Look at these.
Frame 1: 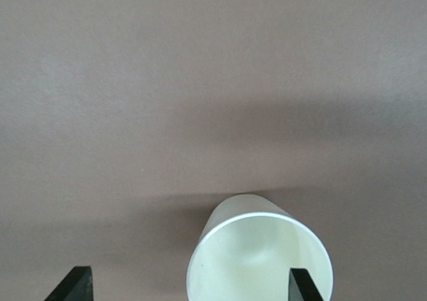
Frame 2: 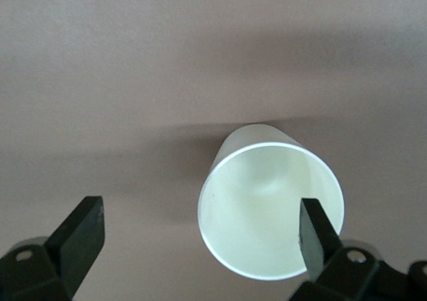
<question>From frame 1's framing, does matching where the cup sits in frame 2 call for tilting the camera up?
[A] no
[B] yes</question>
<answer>A</answer>
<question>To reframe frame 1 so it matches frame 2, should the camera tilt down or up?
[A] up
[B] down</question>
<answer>B</answer>
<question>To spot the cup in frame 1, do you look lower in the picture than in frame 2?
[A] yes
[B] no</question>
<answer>A</answer>
